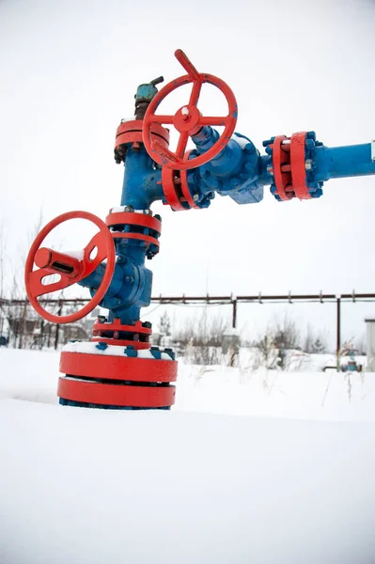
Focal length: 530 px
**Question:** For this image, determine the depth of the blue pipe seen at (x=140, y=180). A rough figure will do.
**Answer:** Around 221 centimetres

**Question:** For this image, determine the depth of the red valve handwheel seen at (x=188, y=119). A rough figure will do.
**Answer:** Around 180 centimetres

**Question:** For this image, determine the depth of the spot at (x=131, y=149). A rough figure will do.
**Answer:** Around 225 centimetres

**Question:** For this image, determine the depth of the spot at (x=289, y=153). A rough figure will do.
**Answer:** Around 199 centimetres

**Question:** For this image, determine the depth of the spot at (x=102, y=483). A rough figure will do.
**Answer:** Around 117 centimetres

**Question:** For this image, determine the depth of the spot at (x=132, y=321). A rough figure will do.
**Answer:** Around 212 centimetres

